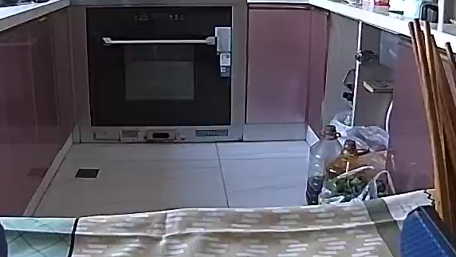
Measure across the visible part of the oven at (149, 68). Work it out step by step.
Actual size ≈ 89.7 cm
Opposite edges: (75, 69), (246, 67)
Size in the image = √((246 − 75)² + (69 − 67)²) = 171 px
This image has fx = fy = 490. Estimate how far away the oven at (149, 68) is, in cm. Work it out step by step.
Depth = focal length × actual size ÷ size in the image = 490 × 89.7 ÷ 171 = 257.0 cm
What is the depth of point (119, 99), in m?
2.594
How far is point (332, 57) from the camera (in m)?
2.233
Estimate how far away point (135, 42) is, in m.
2.499
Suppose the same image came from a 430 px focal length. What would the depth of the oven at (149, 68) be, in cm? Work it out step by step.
Depth = focal length × actual size ÷ size in the image = 430 × 89.7 ÷ 171 = 225.6 cm
